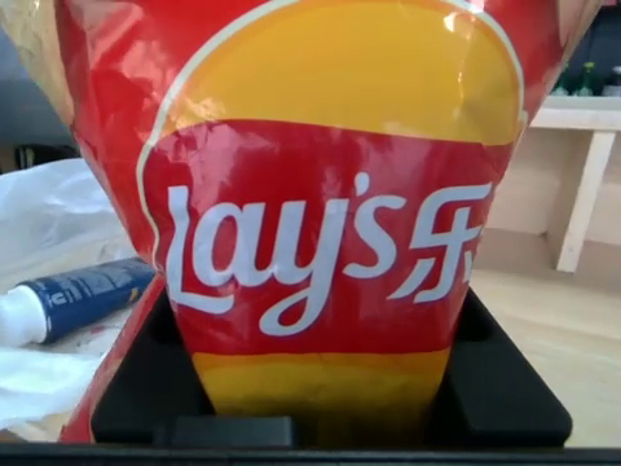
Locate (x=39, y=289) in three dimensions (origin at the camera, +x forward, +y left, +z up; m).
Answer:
(0.357, 0.241, -0.050)

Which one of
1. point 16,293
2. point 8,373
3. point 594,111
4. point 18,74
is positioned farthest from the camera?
point 18,74

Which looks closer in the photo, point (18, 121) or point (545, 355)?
point (545, 355)

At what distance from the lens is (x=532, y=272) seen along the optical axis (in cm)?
50.9

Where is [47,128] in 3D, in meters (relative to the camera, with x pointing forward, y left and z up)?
(0.693, 0.453, 0.179)

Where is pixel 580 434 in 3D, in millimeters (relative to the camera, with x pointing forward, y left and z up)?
(298, -179, -135)

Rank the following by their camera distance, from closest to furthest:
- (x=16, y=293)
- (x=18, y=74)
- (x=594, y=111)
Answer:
(x=16, y=293)
(x=594, y=111)
(x=18, y=74)

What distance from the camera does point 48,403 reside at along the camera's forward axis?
0.253m

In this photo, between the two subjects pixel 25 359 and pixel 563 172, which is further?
pixel 563 172

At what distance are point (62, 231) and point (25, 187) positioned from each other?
8.3cm

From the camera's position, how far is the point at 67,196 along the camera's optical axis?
0.463m

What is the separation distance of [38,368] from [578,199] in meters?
0.539

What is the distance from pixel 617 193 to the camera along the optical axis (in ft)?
1.773

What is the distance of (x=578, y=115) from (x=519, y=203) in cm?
16.9

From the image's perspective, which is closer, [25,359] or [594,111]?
[25,359]

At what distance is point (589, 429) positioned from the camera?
0.302 m

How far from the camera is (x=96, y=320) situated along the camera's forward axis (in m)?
0.391

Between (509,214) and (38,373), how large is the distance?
23.06 inches

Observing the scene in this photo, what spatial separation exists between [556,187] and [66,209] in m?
0.602

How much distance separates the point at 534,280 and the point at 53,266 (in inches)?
21.87

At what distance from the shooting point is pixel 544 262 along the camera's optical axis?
533 millimetres

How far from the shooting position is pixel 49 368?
29.7 centimetres

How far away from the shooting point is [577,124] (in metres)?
0.459
